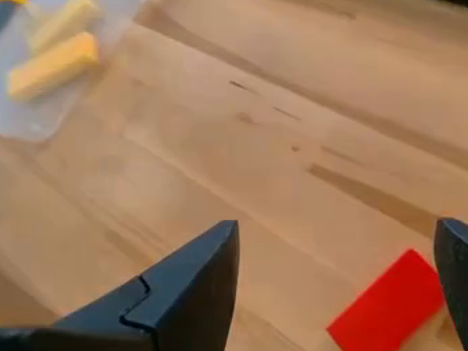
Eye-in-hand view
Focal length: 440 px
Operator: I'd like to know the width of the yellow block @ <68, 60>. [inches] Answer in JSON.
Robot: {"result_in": 1.3}
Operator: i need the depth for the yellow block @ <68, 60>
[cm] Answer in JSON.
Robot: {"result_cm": 38.2}
